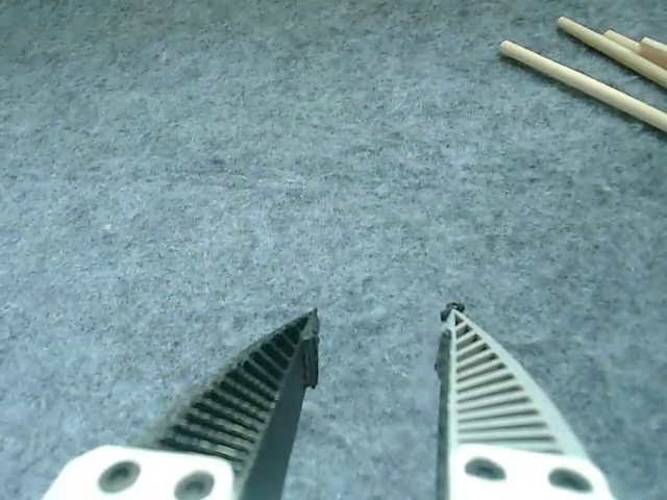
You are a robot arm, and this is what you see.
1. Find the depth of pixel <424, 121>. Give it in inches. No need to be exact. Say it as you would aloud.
eight inches
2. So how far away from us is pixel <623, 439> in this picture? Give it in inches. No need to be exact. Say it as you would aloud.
six inches
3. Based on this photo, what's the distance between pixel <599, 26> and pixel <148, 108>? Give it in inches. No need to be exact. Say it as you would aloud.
nine inches
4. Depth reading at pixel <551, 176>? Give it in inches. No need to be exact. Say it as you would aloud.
seven inches
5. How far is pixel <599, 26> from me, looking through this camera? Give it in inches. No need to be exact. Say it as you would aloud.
eight inches
